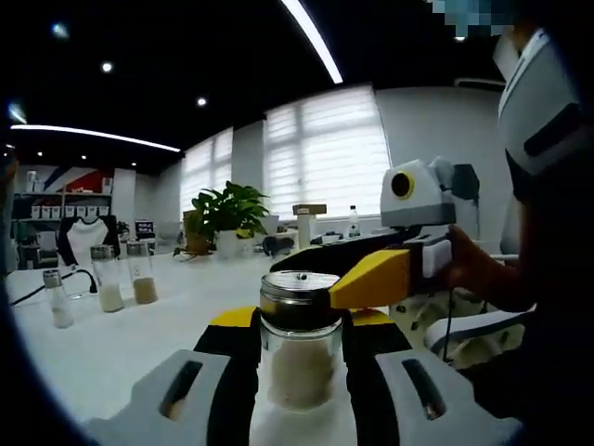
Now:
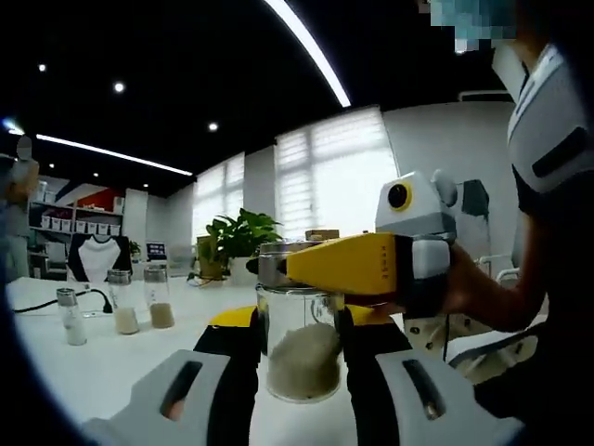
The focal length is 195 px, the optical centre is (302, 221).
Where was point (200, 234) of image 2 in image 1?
[187, 209]
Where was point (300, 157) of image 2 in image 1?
[289, 132]
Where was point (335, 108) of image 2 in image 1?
[327, 83]
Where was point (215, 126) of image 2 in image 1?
[204, 101]
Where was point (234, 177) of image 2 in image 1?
[222, 151]
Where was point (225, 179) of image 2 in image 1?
[213, 154]
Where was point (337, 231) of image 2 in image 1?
[324, 206]
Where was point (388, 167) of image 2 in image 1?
[379, 145]
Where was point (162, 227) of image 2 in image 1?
[150, 204]
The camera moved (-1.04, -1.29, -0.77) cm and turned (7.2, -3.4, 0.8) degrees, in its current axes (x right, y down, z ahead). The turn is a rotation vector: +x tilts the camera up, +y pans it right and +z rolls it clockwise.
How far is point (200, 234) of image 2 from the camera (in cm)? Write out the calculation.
Match in image 1: (187, 209)
Lens distortion: too large to triangulate
Depth by eye ~ 379.4 cm
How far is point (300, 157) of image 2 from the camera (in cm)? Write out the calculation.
Match in image 1: (289, 132)
Lens distortion: too large to triangulate
Depth by eye ~ 277.7 cm
